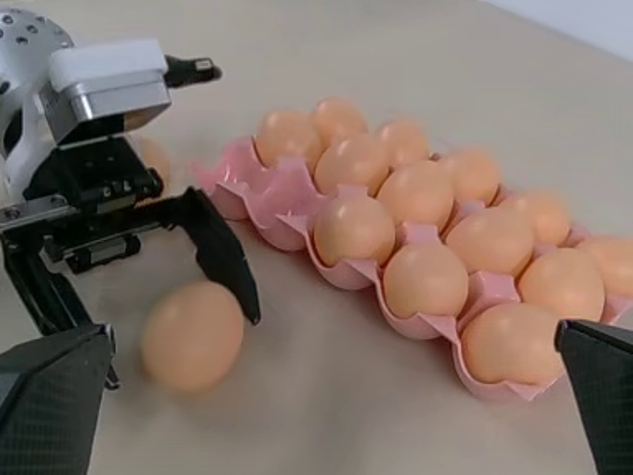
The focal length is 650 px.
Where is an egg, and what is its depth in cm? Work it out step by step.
Pixel: (192, 330)
Endpoints: (190, 283), (190, 391)
Apparent size = 391 - 283 = 108 px
True size ≈ 4.5 cm
Distance from the camera = focal length × true size / apparent size = 650 × 4.5 / 108 = 27.1 cm
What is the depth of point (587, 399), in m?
0.096
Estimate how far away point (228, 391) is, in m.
0.285
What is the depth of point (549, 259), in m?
0.313
